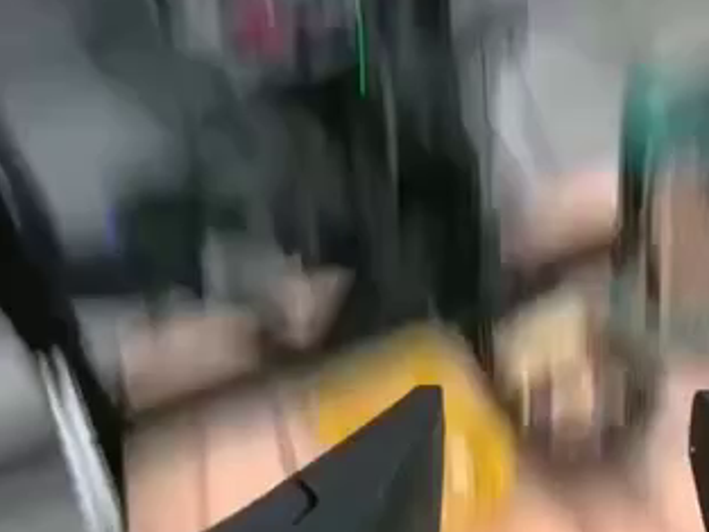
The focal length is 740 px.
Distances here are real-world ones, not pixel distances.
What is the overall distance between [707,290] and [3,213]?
1.892 feet

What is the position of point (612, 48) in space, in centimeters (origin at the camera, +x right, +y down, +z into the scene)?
(125.4, -106.5, 347.9)

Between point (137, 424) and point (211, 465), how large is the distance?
0.094 metres

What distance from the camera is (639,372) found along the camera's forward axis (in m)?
0.565

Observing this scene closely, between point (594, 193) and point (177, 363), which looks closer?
point (177, 363)

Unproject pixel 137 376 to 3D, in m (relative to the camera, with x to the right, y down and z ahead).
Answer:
(-0.211, 0.112, 0.790)

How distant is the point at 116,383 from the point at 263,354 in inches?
5.54

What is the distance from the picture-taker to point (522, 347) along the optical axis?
578 millimetres

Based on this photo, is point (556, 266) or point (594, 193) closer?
point (556, 266)

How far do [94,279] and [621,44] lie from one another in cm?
342.6

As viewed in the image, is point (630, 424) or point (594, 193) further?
point (594, 193)

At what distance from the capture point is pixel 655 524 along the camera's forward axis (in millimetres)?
506

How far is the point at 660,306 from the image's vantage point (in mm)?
638

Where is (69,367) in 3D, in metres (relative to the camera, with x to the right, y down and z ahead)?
(-0.230, 0.085, 0.665)

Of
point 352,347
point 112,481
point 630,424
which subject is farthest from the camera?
point 352,347

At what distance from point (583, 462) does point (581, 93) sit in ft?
9.257

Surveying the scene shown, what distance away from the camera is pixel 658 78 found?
557mm

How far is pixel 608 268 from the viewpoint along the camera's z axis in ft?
2.466

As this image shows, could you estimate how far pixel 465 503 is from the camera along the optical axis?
1.810 feet

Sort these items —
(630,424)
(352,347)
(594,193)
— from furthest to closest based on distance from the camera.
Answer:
(594,193)
(352,347)
(630,424)

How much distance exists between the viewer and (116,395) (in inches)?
29.74

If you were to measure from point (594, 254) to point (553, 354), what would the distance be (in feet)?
0.755

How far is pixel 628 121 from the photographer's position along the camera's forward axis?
1.930 ft
